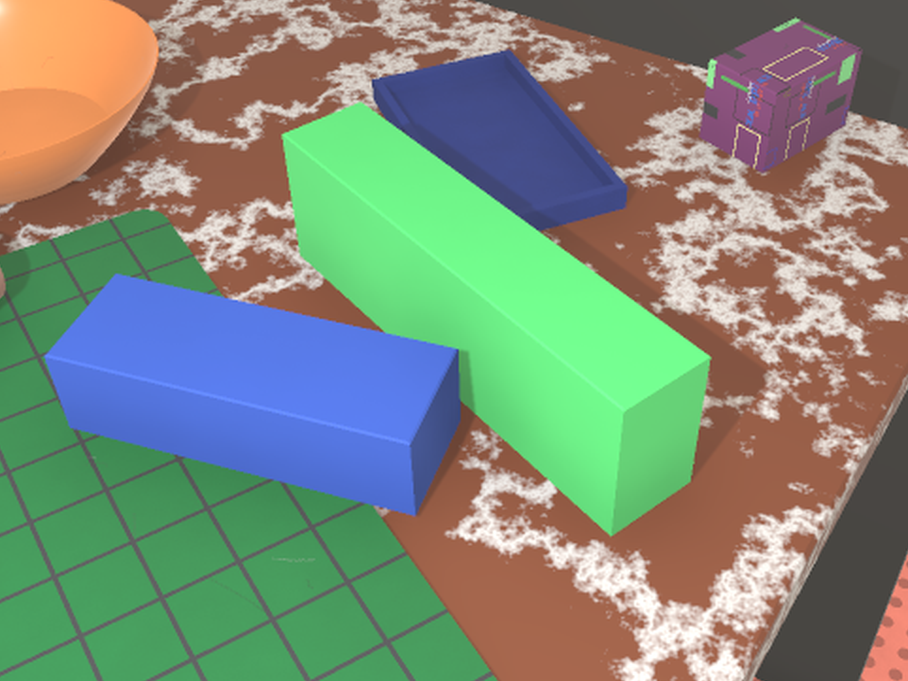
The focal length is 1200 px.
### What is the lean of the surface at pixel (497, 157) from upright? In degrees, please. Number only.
90

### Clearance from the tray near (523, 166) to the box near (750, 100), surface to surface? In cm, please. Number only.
6.4

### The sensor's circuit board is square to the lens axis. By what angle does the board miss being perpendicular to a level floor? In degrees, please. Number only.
43

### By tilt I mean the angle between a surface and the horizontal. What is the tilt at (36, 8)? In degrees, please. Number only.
59

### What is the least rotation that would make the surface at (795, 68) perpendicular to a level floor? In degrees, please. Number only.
90

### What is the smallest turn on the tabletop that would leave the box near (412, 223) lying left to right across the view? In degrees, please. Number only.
52

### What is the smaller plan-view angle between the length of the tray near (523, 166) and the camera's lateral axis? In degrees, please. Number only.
69

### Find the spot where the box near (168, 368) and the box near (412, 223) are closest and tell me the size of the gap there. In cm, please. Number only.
0.8

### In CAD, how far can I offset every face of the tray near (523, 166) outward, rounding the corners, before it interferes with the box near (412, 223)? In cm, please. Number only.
2.4

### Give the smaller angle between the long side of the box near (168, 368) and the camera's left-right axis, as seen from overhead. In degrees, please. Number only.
19

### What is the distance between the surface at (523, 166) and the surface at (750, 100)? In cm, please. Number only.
11.7

